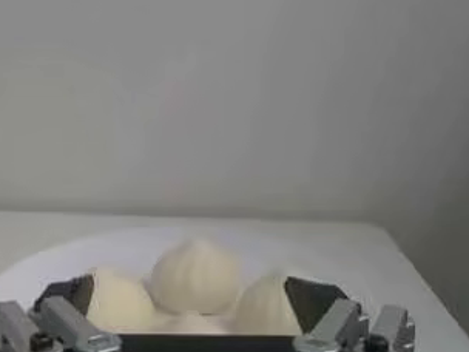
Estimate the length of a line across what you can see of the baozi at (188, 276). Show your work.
Physical size ~ 7.9 cm
Opposite edges: (150, 276), (241, 276)
Apparent size = 241 - 150 = 91 px
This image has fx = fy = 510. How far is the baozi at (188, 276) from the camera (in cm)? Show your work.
Distance from the camera = focal length * physical size / apparent size = 510 * 7.9 / 91 = 44.3 cm
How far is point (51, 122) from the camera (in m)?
0.669
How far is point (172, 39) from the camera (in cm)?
62.7
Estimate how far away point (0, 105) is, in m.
0.671
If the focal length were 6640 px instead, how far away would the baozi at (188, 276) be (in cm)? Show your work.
Distance from the camera = focal length * physical size / apparent size = 6640 * 7.9 / 91 = 576.4 cm
